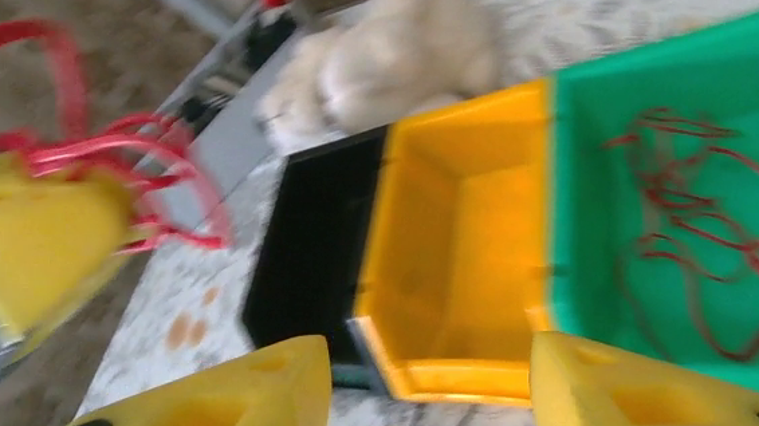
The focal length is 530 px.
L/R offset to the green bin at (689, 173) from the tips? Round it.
right by 16 cm
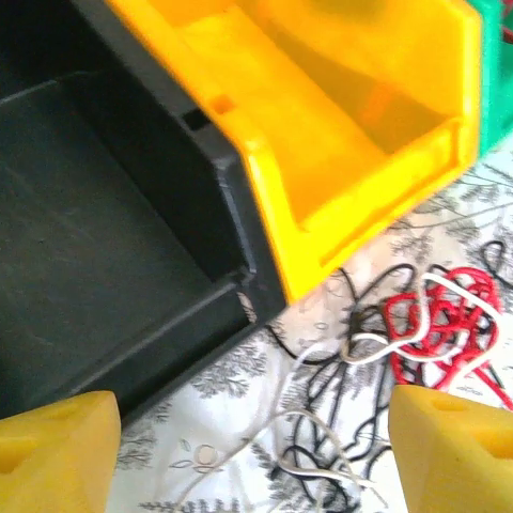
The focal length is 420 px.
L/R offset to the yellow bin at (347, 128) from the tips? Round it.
right by 5 cm
